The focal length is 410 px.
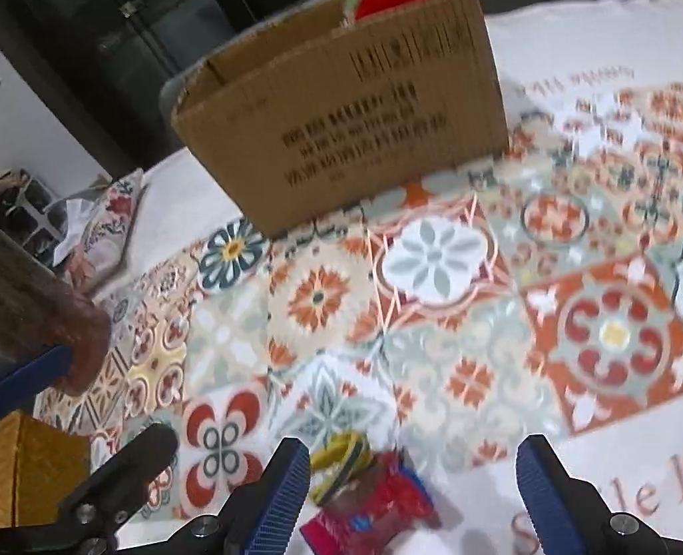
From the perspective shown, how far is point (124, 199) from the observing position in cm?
57.1

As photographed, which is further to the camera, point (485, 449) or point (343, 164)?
point (343, 164)

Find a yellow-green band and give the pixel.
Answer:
(341, 458)

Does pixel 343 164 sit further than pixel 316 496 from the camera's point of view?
Yes

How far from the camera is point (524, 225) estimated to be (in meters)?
0.270

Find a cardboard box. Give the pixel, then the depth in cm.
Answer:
[351,112], 28.3 cm

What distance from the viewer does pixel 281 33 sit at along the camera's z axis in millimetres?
352

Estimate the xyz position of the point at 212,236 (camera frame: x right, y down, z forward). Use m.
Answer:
(-0.144, -0.048, 0.439)

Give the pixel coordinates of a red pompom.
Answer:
[391,2]

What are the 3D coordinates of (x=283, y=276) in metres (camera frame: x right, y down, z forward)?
(-0.049, -0.002, 0.347)

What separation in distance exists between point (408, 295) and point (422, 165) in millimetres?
118

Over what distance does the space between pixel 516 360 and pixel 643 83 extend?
1.132ft

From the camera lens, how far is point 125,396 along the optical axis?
0.364 metres

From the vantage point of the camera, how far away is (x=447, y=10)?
221 mm

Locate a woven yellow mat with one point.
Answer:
(28, 472)

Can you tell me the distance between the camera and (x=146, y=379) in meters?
0.360

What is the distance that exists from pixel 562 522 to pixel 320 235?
0.308 m

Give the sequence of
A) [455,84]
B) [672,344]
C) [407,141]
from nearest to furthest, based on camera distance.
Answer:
[672,344] < [455,84] < [407,141]

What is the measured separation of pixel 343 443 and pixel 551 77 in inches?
16.23

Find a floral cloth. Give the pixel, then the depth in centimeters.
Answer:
(102, 225), 52.0 centimeters

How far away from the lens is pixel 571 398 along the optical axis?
0.191 metres

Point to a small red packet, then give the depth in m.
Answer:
[371, 518], 0.172 m

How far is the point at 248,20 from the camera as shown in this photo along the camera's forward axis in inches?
49.43
